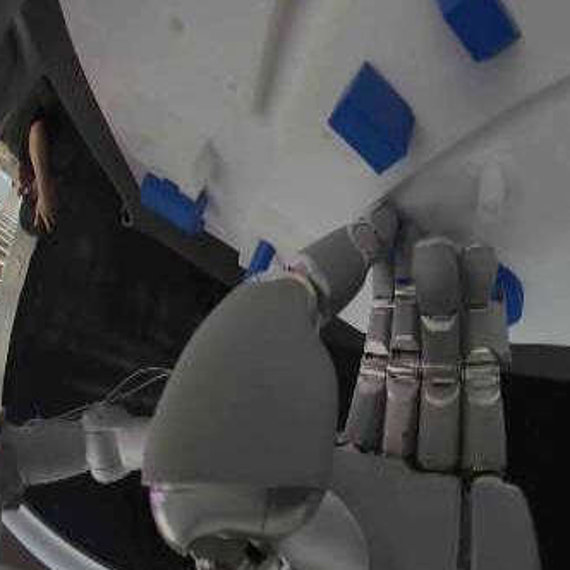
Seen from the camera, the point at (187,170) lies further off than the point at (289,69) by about 7.9 centimeters.
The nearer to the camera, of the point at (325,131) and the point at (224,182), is the point at (325,131).
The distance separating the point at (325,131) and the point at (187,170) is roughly 11.2 centimeters.
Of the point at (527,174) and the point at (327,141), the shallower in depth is the point at (527,174).
